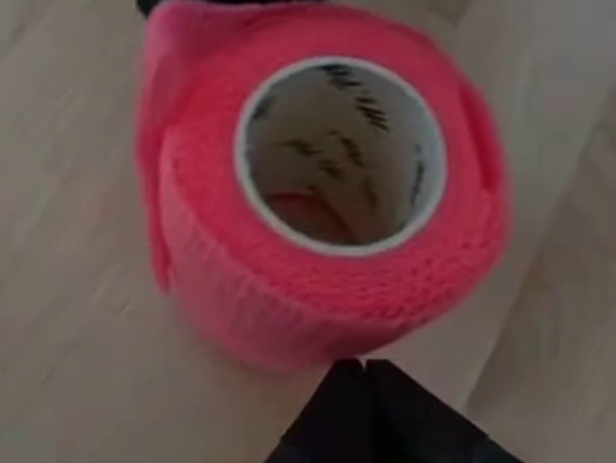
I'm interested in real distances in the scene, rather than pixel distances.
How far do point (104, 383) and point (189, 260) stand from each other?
51 millimetres

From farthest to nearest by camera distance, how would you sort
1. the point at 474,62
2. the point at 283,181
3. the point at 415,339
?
the point at 474,62 → the point at 415,339 → the point at 283,181

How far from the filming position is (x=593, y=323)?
0.147 metres

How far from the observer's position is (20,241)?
0.131 metres

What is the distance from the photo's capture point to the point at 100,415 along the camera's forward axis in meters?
0.122

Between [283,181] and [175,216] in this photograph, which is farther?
[283,181]

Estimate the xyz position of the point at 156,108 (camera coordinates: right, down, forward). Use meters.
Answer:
(-0.021, -0.017, 0.089)

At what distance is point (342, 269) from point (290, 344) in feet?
0.054

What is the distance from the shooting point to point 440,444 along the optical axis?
71 millimetres

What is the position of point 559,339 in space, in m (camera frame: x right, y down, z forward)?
(0.059, 0.025, 0.144)

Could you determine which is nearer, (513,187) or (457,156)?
(457,156)

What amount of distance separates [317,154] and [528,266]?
68 mm

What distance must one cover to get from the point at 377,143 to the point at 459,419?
46 millimetres

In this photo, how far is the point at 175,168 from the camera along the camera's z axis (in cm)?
8.4

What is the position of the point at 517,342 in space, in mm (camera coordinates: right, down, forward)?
(48, 26, 142)

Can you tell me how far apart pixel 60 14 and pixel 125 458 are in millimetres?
104

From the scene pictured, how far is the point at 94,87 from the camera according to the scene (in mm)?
147

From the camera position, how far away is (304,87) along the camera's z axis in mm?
94

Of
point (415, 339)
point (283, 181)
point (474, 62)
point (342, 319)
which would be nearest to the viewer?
point (342, 319)

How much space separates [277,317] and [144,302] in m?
0.056

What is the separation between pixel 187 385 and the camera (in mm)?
127

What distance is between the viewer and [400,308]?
0.082m

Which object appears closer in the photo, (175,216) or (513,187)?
(175,216)
